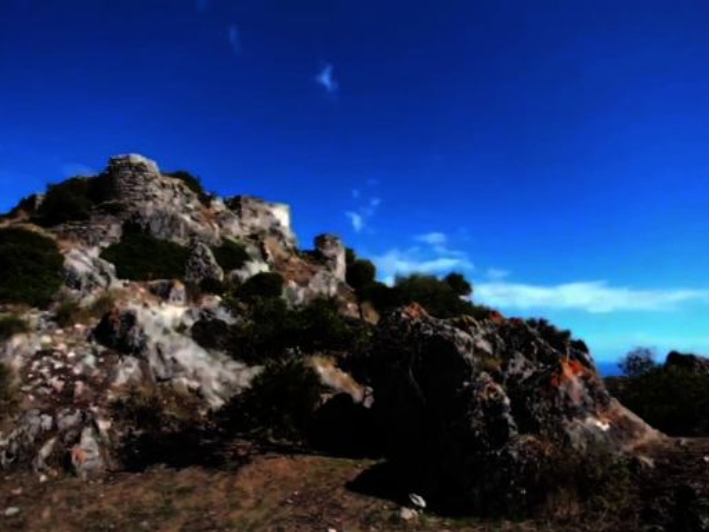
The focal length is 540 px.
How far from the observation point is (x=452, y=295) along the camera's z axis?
39.9 meters

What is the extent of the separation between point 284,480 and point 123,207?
2552cm

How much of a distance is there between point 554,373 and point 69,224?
89.2 feet

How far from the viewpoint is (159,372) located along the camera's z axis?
1505cm

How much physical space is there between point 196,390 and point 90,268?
32.0ft

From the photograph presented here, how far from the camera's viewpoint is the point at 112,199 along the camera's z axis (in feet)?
109

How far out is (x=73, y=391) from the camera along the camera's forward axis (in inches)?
506

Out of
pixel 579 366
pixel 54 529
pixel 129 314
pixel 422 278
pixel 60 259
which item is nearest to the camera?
pixel 54 529

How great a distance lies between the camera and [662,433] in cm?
1109

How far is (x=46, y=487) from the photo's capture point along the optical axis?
9.51 meters

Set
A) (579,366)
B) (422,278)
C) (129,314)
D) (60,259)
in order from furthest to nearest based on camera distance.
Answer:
(422,278) → (60,259) → (129,314) → (579,366)

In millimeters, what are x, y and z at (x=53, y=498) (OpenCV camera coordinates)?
(-5137, 3960, 9031)

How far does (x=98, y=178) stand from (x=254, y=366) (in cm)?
2496

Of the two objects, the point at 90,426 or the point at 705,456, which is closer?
the point at 705,456

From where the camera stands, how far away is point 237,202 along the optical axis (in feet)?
141

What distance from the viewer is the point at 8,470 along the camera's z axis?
10.1 m

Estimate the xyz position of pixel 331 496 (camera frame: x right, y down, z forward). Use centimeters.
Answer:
(-41, 398, 925)

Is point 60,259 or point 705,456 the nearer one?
point 705,456

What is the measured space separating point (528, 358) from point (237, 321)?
33.5 feet

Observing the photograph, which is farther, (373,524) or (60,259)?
(60,259)

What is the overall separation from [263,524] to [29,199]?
35.3 metres

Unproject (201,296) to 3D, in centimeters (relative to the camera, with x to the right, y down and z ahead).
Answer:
(-598, 119, 2078)

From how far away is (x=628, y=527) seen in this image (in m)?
7.37
